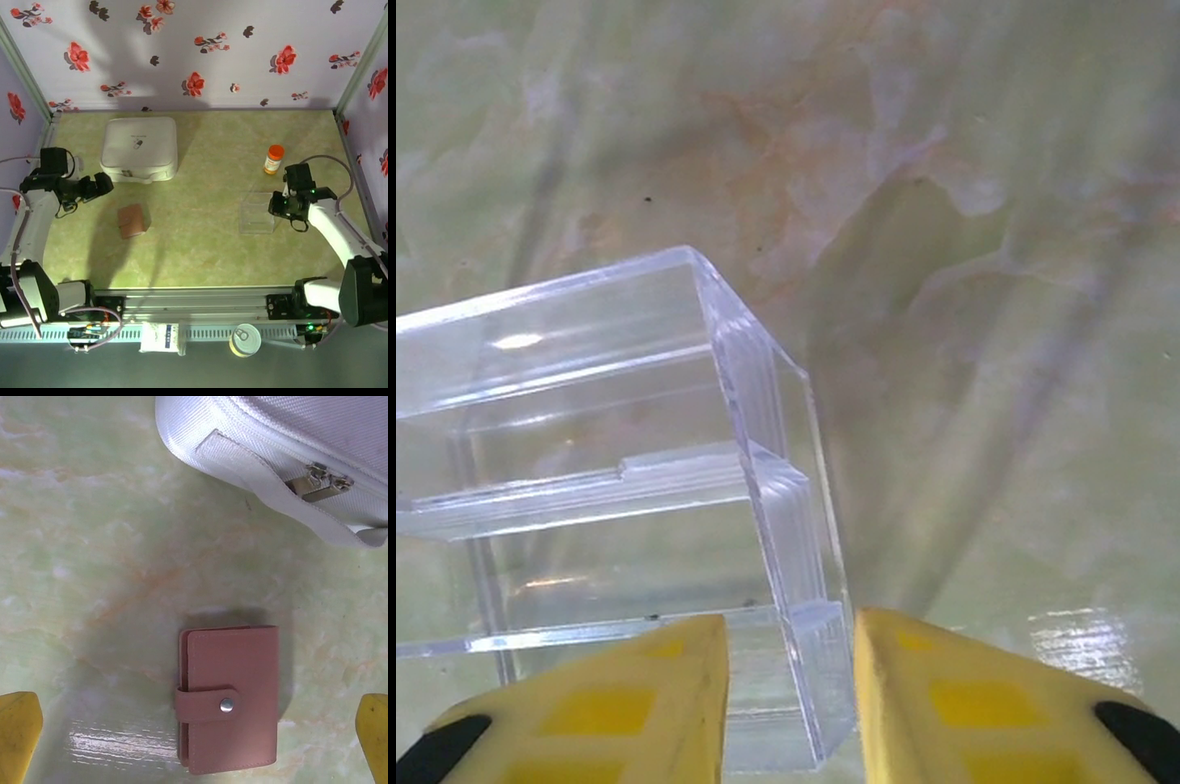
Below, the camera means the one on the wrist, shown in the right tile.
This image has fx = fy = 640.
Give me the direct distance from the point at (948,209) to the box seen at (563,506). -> About 13.1 centimeters.
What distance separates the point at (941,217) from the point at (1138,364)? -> About 5.8 centimeters.
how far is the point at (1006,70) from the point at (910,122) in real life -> About 2.5 centimeters.
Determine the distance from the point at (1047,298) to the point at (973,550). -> About 6.4 centimeters.
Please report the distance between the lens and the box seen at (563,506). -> About 18.0 centimeters.
